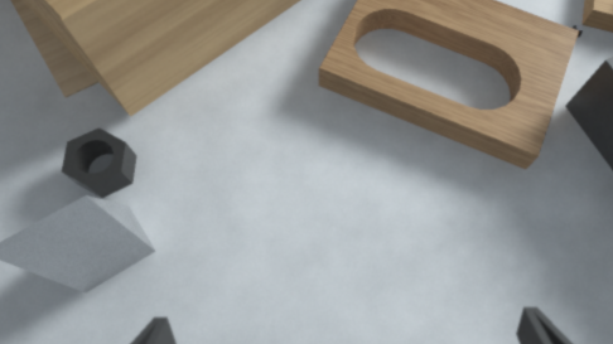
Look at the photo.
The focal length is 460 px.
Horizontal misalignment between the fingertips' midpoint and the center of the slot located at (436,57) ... 19 centimetres
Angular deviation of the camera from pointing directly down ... 26 degrees
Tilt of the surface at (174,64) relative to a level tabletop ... 90 degrees
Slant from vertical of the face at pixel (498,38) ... 89 degrees
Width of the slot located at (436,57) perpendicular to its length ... 5 centimetres
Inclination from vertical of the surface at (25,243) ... 0 degrees
